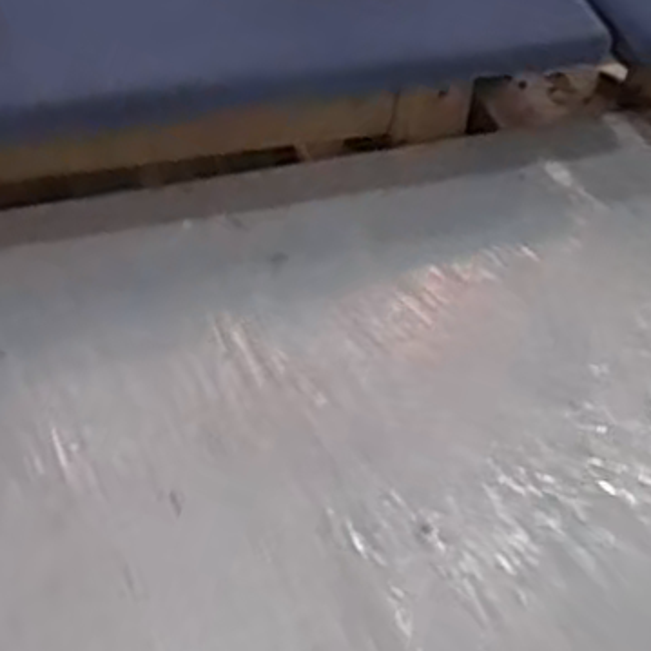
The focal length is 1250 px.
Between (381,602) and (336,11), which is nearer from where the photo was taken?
(381,602)

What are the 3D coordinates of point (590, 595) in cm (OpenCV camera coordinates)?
(19.5, 19.9, 95.6)

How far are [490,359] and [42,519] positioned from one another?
0.411 m

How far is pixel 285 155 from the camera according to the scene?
124.6 centimetres

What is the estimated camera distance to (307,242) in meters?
1.205

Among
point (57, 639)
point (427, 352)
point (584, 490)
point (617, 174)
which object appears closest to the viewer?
point (57, 639)

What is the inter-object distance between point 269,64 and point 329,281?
8.80 inches

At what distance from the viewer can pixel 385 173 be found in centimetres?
127.7

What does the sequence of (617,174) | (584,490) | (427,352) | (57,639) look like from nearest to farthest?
(57,639) → (584,490) → (427,352) → (617,174)

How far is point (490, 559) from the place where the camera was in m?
0.969

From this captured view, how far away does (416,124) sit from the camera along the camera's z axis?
1285mm

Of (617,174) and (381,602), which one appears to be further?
(617,174)

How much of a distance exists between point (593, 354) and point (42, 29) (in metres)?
0.606

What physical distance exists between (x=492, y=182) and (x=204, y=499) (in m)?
0.481

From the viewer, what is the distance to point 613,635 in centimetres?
93.7

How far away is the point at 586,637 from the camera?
36.80 inches

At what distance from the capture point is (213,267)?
3.816 ft

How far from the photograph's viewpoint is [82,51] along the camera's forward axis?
118.9 cm

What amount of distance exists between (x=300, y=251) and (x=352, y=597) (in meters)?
0.375

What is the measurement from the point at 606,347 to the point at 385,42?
14.25 inches

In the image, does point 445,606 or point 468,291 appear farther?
point 468,291

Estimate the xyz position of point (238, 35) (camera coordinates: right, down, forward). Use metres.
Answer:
(-0.086, -0.286, 1.214)

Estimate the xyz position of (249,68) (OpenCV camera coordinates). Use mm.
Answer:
(-74, -251, 1200)
